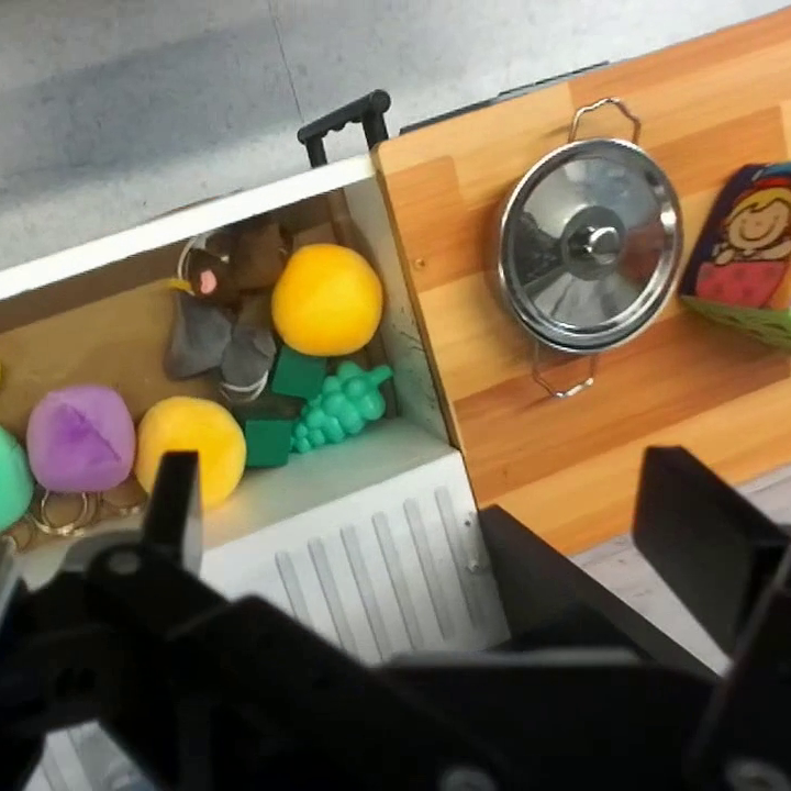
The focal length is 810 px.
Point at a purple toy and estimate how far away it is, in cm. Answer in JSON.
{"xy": [81, 421], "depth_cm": 42.8}
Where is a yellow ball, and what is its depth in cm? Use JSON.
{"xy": [325, 300], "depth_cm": 43.5}
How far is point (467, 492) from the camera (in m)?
0.44
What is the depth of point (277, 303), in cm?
45.0
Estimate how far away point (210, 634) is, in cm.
10.2
